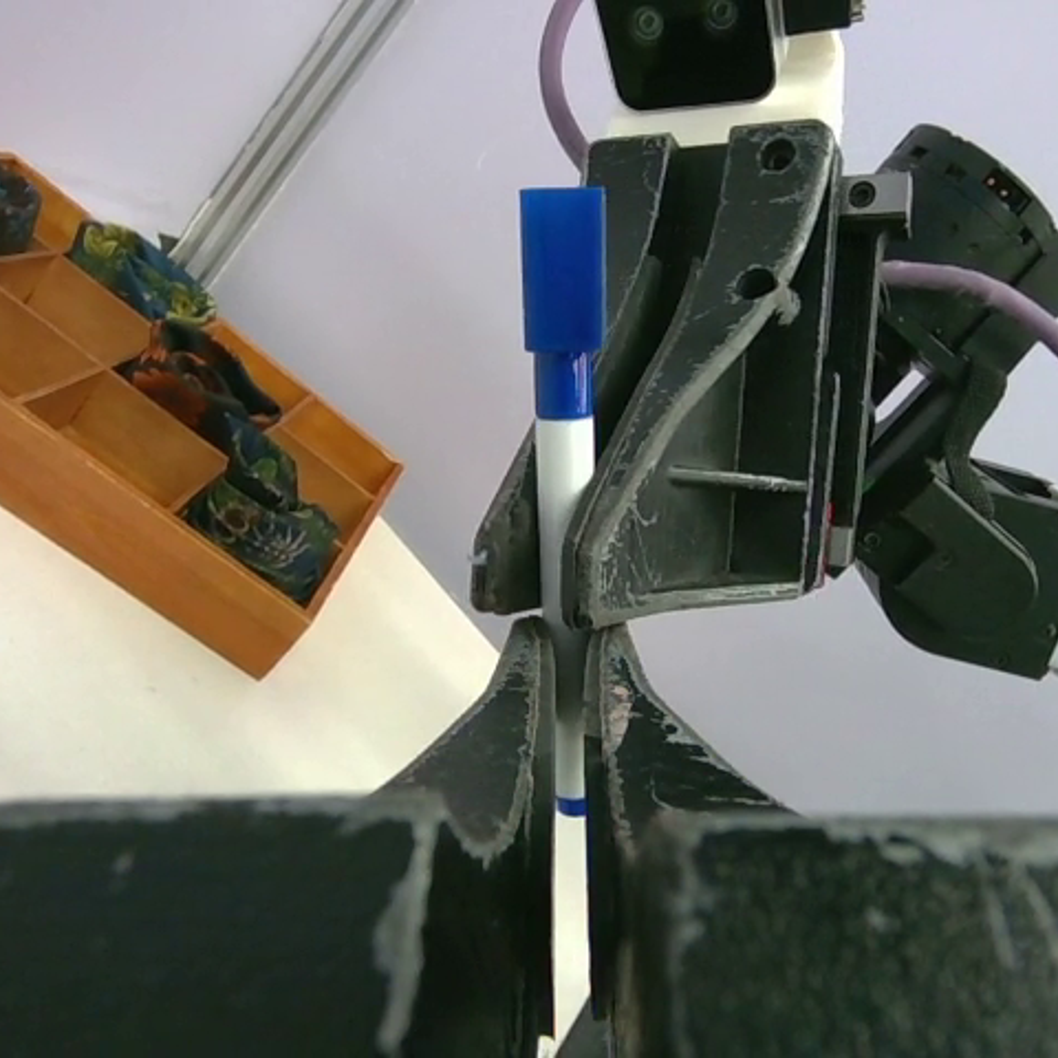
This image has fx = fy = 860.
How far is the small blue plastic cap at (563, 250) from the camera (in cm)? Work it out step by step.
Actual span ≈ 2.2 cm
Edges: (563, 190), (563, 353)
Span in the image = 353 − 190 = 163 px
Distance from the camera = focal length × actual span / span in the image = 860 × 2.2 / 163 = 11.6 cm
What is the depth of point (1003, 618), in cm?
26.1
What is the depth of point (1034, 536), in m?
0.264
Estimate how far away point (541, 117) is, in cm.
71.3
